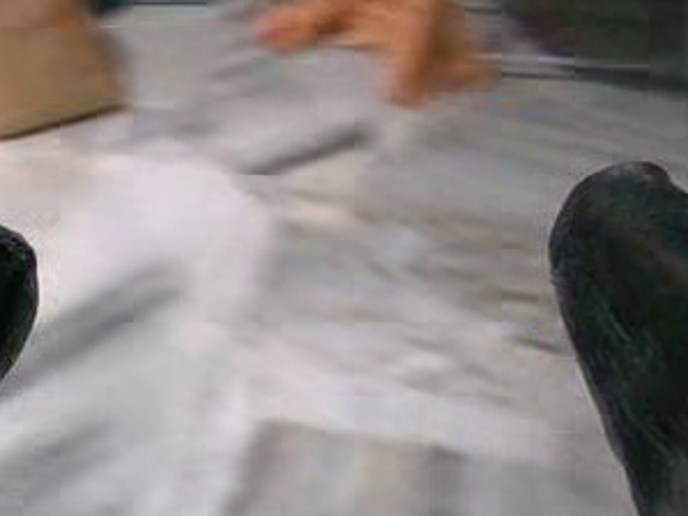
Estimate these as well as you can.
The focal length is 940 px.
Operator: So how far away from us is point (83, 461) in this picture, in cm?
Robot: 100.6 centimeters
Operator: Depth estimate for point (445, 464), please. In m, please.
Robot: 1.011 meters
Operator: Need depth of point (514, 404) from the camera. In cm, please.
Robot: 107.2 centimeters
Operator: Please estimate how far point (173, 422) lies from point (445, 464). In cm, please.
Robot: 29.6 centimeters
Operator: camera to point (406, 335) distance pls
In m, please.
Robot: 1.150 meters
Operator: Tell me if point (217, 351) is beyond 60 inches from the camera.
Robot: no
